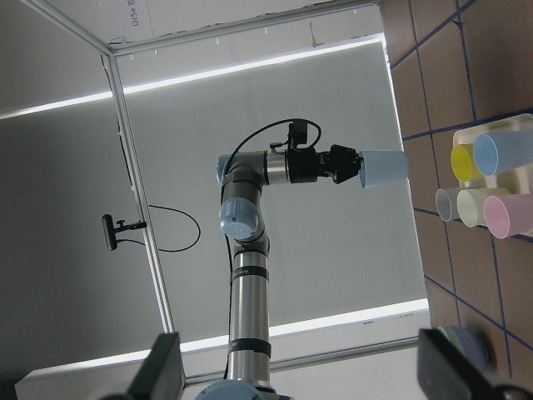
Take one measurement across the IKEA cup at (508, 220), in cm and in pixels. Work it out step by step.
Physical span ≈ 7.0 cm
Endpoints: (508, 195), (508, 236)
Span in pixels = 236 - 195 = 41 px
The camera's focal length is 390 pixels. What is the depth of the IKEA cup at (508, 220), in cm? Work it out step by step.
Depth = focal length × physical span / span in pixels = 390 × 7.0 / 41 = 66.6 cm
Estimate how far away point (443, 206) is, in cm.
89.7
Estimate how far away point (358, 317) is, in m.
2.45
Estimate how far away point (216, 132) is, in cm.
236.6
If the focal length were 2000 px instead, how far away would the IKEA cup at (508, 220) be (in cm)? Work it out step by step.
Depth = focal length × physical span / span in pixels = 2000 × 7.0 / 41 = 341.5 cm
